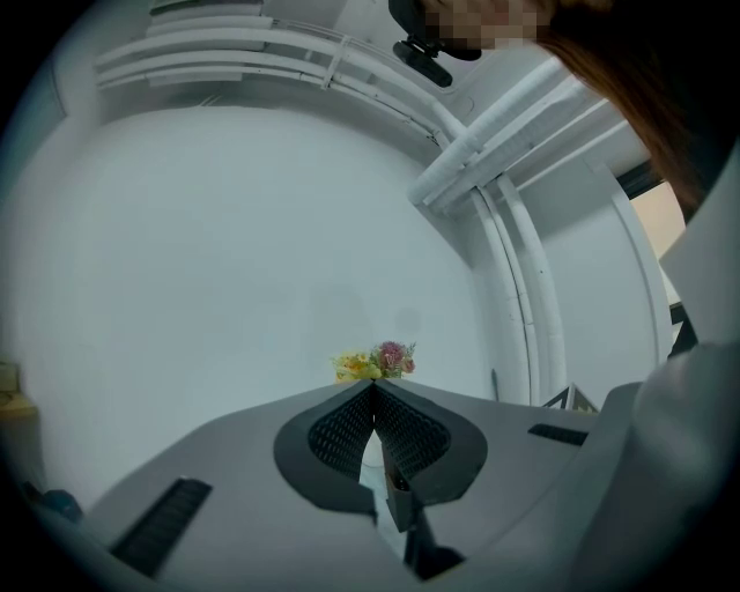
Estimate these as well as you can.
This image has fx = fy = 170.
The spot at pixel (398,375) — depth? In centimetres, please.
42.2 centimetres
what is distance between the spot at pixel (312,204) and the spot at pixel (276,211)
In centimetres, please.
16.8 centimetres
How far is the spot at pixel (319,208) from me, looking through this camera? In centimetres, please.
73.8 centimetres
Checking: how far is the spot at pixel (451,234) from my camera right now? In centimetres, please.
121.8 centimetres
